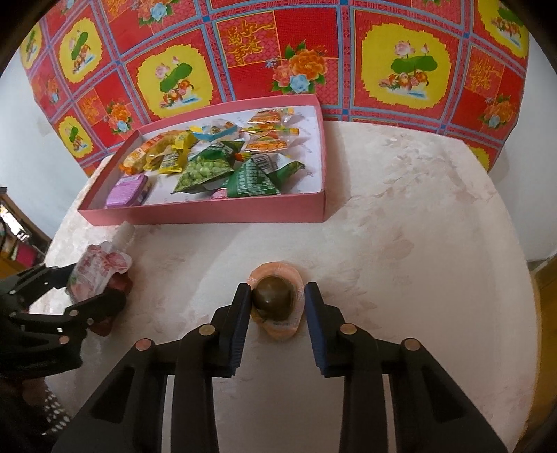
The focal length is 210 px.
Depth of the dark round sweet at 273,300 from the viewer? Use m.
0.112
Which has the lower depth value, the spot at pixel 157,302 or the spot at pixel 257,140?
spot at pixel 157,302
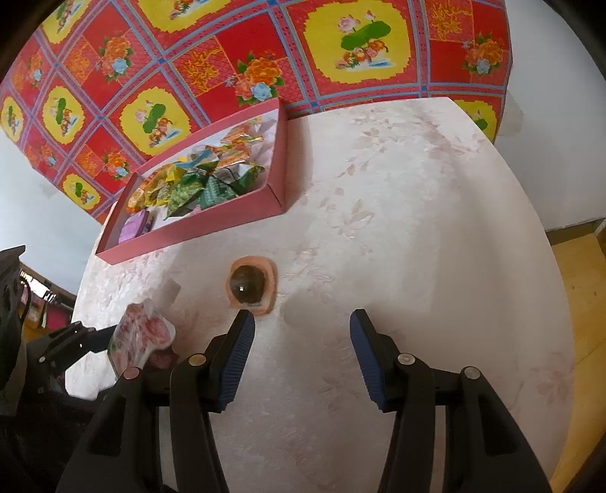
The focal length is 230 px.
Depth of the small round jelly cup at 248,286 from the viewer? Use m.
0.148
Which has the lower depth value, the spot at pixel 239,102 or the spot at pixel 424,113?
spot at pixel 424,113
